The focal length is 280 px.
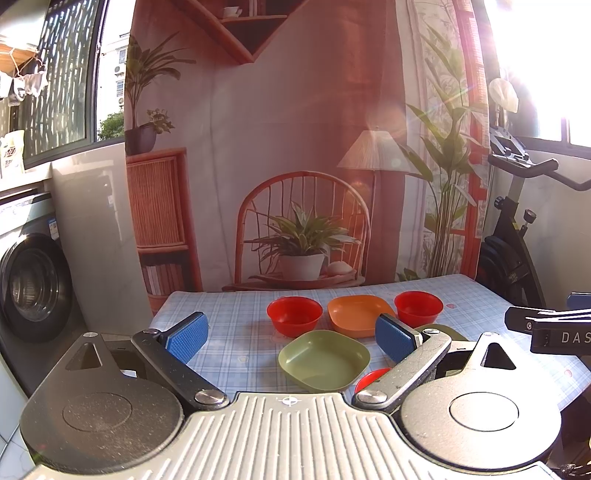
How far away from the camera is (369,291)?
0.748 meters

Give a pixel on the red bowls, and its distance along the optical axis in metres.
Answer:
(294, 315), 0.609 metres

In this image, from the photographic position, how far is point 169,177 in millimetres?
725

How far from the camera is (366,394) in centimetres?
6.1

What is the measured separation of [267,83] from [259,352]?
0.682 metres

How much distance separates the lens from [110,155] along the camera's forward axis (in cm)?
101.1

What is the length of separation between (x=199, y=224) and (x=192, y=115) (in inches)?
12.59

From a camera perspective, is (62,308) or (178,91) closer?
(178,91)

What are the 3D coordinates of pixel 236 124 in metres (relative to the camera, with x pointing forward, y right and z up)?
(0.703, -0.148, 0.345)

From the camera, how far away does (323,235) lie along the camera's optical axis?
0.835 metres

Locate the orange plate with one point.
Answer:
(356, 314)

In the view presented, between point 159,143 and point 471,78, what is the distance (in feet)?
3.533

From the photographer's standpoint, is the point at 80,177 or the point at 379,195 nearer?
the point at 379,195

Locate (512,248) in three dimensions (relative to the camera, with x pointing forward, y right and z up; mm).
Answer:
(824, 870, 2)

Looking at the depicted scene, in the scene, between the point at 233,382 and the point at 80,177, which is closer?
the point at 233,382

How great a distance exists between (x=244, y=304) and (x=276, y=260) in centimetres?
20.0

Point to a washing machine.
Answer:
[33,288]

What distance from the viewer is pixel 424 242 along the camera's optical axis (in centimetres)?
88.1

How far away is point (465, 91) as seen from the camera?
707mm

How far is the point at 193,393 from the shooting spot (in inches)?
2.40
